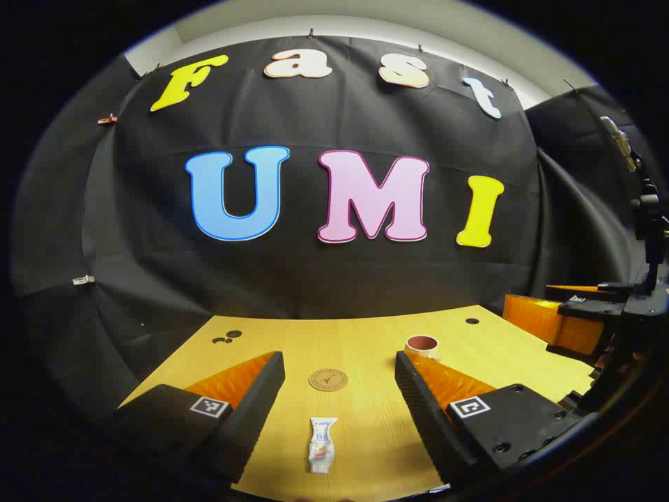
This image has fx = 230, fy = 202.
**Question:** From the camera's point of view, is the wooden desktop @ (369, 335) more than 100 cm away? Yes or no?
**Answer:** no

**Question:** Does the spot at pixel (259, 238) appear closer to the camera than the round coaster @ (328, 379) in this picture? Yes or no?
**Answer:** no

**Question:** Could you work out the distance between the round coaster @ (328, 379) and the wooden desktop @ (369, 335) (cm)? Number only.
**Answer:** 25.2

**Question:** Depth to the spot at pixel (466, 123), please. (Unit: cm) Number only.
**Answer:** 59.7

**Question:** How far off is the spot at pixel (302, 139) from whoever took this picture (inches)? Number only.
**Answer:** 23.1

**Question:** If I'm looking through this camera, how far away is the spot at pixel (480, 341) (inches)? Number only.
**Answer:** 20.6

